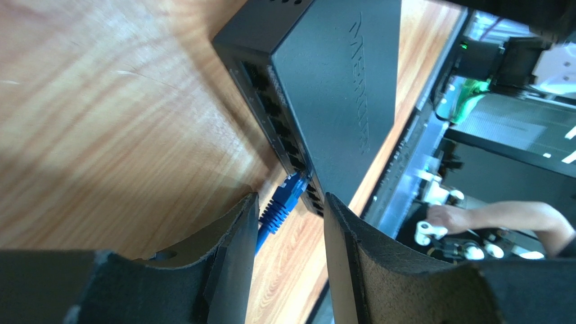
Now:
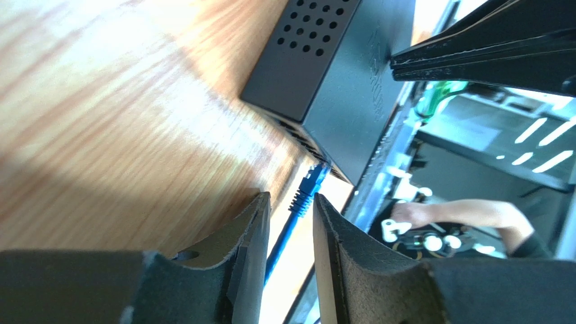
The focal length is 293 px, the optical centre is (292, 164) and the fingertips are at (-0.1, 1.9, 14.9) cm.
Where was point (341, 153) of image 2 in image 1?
[324, 156]
